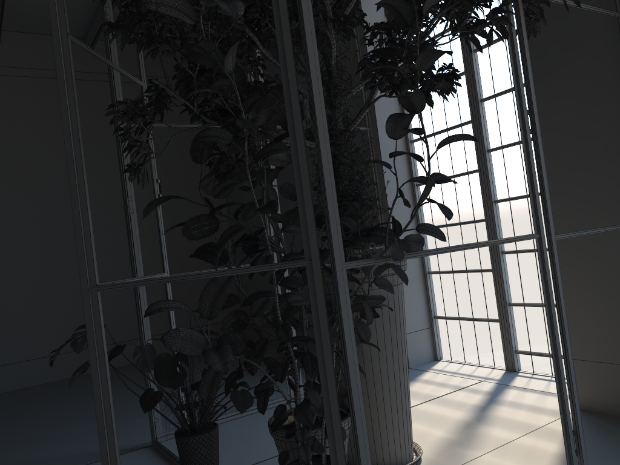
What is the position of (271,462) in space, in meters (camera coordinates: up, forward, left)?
(-1.34, 3.13, 0.22)

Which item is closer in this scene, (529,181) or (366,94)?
(529,181)

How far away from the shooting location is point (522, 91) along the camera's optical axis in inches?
92.9

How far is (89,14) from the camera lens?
6.43 meters

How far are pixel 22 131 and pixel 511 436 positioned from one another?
632 centimetres

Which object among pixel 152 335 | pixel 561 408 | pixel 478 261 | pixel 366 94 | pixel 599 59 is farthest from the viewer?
pixel 152 335

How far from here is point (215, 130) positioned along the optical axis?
6.04 feet

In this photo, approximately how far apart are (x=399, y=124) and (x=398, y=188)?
24cm

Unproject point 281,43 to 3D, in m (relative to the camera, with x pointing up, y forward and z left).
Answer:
(0.62, 1.77, 0.09)

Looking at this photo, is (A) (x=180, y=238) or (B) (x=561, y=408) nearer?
(B) (x=561, y=408)

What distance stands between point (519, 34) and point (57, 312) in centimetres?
611

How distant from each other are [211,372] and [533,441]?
1.97 meters

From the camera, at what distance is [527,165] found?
2346 mm

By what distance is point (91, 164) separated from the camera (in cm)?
697

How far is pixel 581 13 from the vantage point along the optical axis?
3.10 metres

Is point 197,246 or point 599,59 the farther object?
point 197,246

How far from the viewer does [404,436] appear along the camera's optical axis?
281 cm

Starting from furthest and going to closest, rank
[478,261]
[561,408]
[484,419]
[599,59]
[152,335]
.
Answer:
1. [152,335]
2. [478,261]
3. [484,419]
4. [599,59]
5. [561,408]

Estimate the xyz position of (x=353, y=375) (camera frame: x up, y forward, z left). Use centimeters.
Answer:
(-46, 174, -14)

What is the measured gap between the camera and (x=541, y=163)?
238 centimetres

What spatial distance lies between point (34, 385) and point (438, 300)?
483cm

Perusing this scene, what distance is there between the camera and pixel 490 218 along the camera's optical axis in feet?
14.5

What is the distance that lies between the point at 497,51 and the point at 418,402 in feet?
9.13
